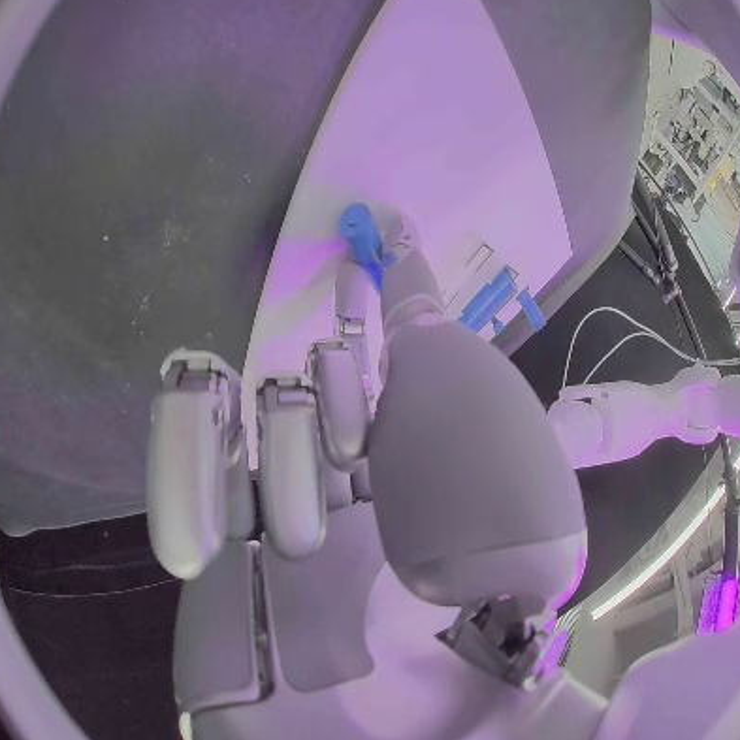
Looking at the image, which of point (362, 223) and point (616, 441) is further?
point (616, 441)

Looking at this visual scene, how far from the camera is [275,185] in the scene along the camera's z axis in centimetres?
8.6

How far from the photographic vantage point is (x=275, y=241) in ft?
0.348

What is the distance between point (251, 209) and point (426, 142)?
7.8 centimetres

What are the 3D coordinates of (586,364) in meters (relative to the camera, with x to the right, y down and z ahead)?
(0.635, -0.003, 0.582)

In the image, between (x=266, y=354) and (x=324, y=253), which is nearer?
(x=324, y=253)

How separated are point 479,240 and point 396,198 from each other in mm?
88

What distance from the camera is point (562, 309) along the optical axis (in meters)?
0.618

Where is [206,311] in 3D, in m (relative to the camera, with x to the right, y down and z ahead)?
(-0.083, -0.022, 0.113)

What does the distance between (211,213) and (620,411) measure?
1.741 ft

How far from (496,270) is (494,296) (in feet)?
0.057

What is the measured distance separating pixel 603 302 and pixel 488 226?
0.700 m

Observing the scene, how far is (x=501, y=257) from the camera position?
20.1cm

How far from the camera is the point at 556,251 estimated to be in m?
0.258

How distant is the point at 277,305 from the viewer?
0.129m

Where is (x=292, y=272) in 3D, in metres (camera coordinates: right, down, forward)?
(-0.038, -0.038, 0.117)

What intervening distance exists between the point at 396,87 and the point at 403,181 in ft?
0.124

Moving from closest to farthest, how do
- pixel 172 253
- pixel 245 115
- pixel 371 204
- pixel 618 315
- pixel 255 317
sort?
pixel 245 115
pixel 172 253
pixel 371 204
pixel 255 317
pixel 618 315

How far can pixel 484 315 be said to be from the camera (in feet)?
0.659

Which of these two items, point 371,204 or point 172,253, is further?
point 371,204

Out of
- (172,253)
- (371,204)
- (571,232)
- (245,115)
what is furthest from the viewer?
(571,232)

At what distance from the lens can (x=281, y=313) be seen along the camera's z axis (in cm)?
13.5

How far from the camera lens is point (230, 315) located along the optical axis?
0.406 feet
